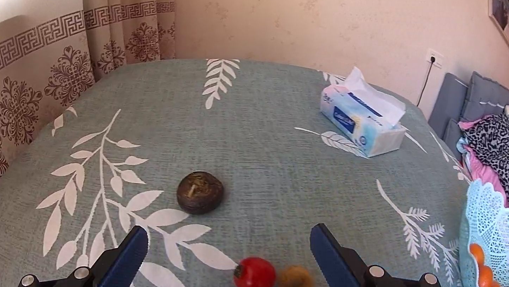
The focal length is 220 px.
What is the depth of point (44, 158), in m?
0.21
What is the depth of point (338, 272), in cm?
7.4
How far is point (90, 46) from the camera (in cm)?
36.8
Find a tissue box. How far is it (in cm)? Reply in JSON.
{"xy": [343, 107], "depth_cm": 27.3}
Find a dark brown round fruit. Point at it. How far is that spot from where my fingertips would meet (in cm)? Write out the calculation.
Where the fingertips would meet: pixel (228, 223), depth ≈ 13.1 cm
Dark brown round fruit: pixel (200, 190), depth ≈ 18.1 cm
Ahead = object depth - fingertip depth = 18.1 - 13.1 = 5.0 cm
Right of the fingertips ≈ -2.3 cm
Down from the fingertips ≈ -1.5 cm
Distance = √(ahead² + right² + down²) = √(5.0² + (-2.3)² + (-1.5)²) = 5.7 cm
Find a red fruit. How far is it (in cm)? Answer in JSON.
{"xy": [255, 273], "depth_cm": 13.0}
